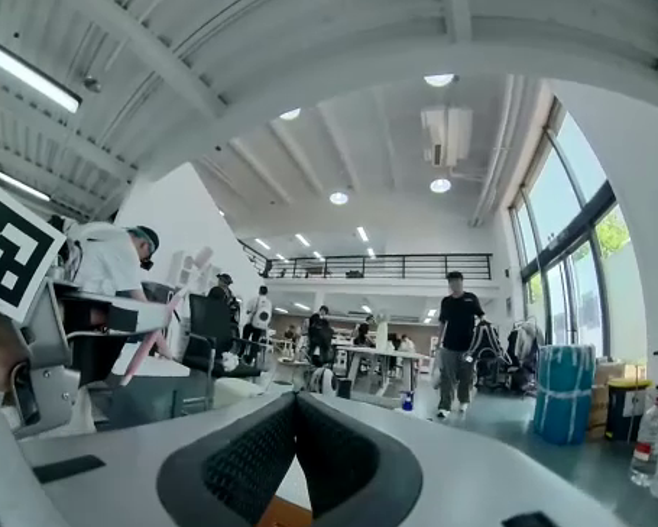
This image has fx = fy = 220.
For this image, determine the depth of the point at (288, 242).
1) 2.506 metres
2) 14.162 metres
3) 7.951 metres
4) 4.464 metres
3)
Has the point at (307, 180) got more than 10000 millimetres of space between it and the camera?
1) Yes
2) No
2)
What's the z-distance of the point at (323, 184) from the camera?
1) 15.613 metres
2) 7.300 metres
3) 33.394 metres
2)
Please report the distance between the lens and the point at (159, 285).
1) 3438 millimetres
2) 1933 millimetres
2)
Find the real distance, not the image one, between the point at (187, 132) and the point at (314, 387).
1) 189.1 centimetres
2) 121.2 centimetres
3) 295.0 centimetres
3)
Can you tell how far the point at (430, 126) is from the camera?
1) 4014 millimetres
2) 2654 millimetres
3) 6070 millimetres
1)
